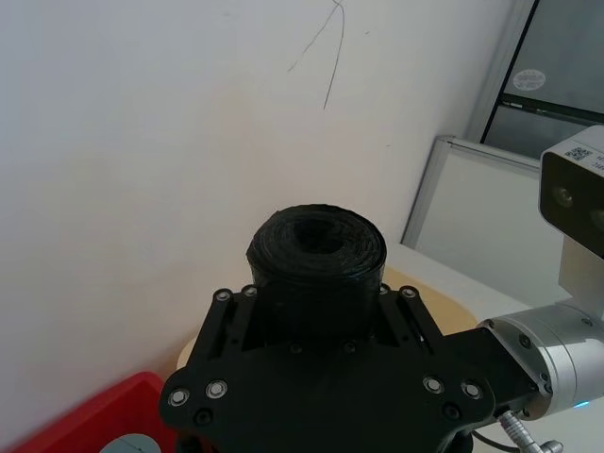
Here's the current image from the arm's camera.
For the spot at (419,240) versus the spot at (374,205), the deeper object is the spot at (419,240).
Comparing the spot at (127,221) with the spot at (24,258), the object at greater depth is the spot at (127,221).
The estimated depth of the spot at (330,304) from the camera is 13.8 cm.
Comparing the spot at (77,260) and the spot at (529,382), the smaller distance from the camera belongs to the spot at (529,382).
